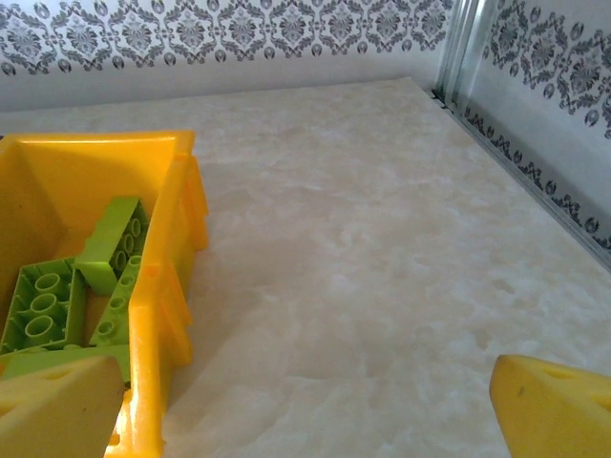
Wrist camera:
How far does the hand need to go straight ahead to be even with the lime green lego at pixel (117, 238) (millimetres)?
142

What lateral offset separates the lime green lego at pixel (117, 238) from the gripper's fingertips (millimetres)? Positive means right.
-118

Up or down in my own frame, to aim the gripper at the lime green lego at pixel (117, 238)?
down

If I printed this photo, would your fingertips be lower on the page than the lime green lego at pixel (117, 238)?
yes

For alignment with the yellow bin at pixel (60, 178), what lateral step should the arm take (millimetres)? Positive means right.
-165

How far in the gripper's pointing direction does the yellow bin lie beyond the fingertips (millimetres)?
173

